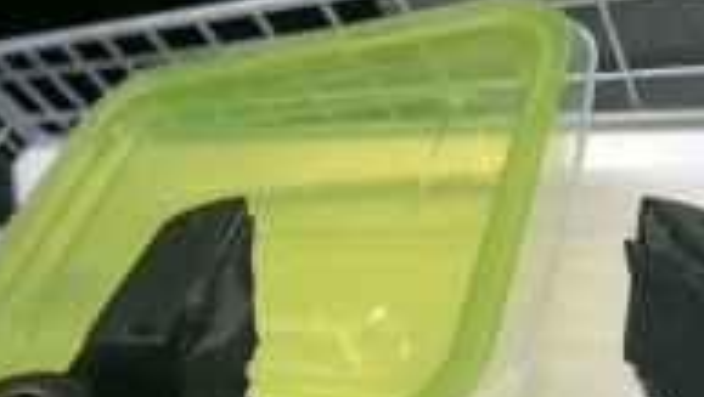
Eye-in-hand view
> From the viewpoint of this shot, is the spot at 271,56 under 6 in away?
no
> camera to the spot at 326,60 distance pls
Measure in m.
0.210 m
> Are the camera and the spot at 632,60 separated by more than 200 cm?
no
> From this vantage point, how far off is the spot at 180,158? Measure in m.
0.237 m
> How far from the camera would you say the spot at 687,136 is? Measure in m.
0.196 m
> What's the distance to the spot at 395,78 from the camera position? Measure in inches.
8.0 in
